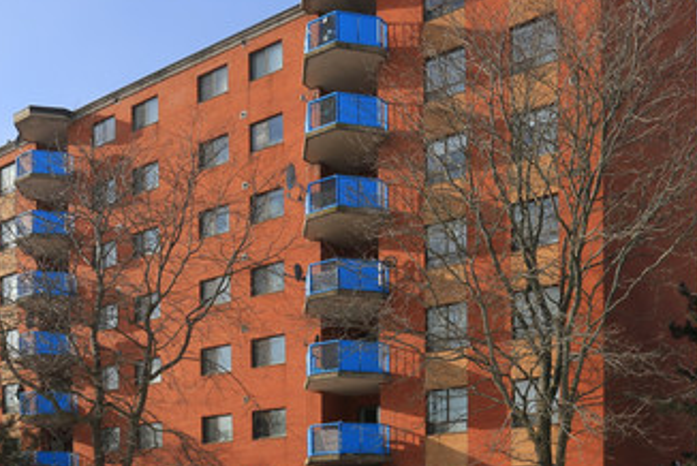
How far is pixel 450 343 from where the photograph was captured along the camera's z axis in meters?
31.0

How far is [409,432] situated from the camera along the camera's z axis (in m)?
33.3

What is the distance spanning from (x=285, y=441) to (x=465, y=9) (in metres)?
16.2

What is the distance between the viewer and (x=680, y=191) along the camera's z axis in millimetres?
24706

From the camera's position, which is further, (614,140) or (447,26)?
(447,26)

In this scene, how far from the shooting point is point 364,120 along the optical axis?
34.5m

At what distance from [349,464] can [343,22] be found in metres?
14.9

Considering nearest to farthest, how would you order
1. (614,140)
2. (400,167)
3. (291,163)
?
(614,140)
(400,167)
(291,163)

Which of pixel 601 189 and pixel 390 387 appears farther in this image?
pixel 390 387

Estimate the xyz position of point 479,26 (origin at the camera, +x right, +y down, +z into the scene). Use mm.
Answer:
(3857, -6128, 30711)

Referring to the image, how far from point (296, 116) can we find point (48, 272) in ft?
36.3

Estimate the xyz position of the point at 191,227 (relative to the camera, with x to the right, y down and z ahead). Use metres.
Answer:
(-5.90, -0.20, 37.76)

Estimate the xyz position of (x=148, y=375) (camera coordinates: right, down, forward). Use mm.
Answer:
(-5776, 4116, 28955)

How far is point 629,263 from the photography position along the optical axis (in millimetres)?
30275

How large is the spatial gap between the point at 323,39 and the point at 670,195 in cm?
1444

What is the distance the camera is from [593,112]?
2483cm

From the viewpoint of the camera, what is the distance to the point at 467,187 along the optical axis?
27996mm

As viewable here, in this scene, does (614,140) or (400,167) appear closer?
(614,140)

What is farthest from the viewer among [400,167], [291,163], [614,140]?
[291,163]

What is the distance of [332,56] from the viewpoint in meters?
35.0

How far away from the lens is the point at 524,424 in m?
23.8

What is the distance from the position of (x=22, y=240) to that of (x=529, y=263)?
21.9m

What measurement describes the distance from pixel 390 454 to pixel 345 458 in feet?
5.31
